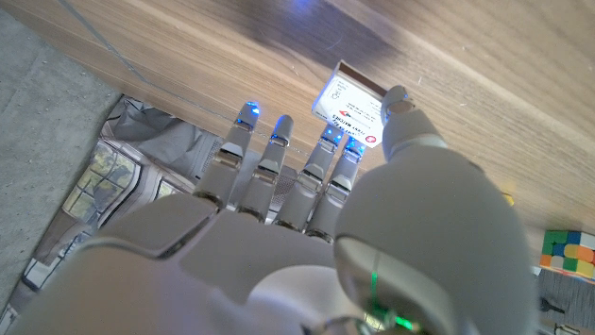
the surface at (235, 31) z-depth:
0.19m
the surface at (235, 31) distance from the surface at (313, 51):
0.07m
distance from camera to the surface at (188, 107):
0.51m
